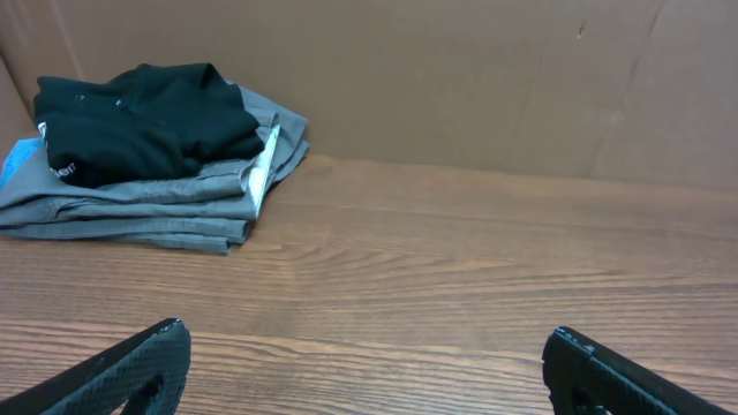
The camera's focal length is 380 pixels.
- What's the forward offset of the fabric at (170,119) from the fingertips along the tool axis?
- 34.4 cm more.
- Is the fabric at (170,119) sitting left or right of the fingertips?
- Looks like left.
